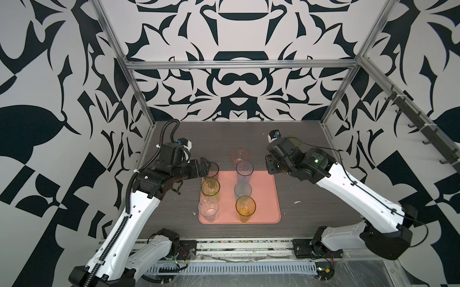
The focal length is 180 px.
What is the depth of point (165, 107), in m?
1.193
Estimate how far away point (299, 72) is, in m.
1.023
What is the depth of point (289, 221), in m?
0.824
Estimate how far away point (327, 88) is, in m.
1.104
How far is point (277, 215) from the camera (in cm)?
84.5
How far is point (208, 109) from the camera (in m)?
1.223
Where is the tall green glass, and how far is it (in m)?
(210, 187), 0.872 m
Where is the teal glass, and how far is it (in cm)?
(241, 188), 85.0 cm
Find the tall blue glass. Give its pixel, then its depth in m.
(244, 176), 0.862 m
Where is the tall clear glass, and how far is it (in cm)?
(208, 209), 85.0 cm
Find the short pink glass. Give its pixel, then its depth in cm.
(239, 156), 103.7 cm
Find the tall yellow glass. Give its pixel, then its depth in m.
(244, 208), 0.854 m
